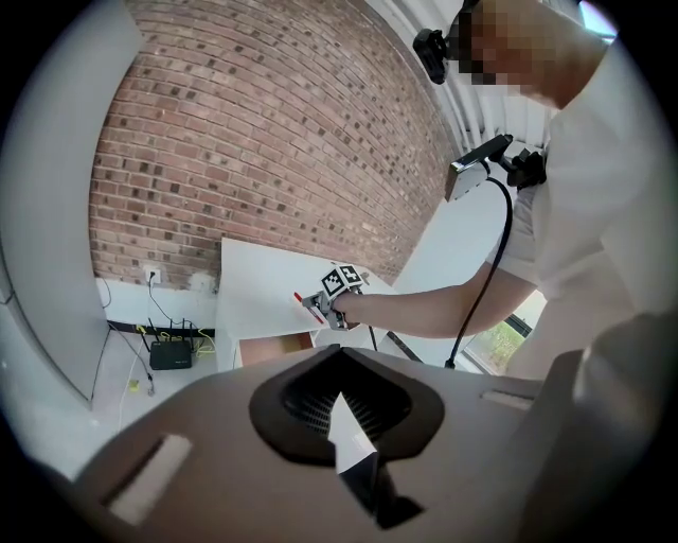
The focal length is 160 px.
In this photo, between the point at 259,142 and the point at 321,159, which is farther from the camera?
the point at 321,159

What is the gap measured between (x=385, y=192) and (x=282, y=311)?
1.180 meters

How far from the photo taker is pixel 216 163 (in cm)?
55.1

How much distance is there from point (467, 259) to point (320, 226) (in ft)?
5.483

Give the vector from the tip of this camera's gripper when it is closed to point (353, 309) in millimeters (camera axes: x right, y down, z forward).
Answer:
(27, 43, 260)

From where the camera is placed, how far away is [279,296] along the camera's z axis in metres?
0.554

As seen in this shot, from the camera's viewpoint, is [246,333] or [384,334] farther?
[384,334]

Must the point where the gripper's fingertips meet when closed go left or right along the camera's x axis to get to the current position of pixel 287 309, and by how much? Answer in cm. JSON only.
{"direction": "left", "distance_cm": 17.9}

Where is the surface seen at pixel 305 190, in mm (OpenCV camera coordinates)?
(-190, -454, 863)

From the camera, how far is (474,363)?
1474mm

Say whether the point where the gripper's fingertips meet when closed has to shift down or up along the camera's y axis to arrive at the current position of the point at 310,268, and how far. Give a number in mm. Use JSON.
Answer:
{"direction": "up", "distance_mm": 52}

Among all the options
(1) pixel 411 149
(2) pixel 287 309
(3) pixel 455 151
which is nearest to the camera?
(2) pixel 287 309

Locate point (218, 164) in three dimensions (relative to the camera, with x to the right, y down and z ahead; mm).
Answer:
(-552, -480, 558)

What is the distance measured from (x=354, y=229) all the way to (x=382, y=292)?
1.733ft

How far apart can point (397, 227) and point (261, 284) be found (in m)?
1.404

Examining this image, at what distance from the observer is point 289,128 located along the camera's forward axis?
0.635 m

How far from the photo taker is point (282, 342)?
0.621 m

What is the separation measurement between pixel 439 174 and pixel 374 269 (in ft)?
4.359

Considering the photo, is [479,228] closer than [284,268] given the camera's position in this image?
No

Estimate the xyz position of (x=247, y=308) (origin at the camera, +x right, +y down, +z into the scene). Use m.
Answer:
(-0.263, 0.115, 0.420)

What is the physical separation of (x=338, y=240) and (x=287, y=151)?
0.688 meters

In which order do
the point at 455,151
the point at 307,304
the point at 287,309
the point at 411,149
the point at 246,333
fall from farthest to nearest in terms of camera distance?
the point at 455,151, the point at 411,149, the point at 287,309, the point at 307,304, the point at 246,333

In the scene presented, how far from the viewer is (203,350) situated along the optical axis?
770mm

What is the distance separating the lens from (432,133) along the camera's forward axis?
1.119 metres

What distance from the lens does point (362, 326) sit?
42.16 inches

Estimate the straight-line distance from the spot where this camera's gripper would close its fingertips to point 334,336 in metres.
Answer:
1.254

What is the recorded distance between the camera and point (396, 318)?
0.308 meters
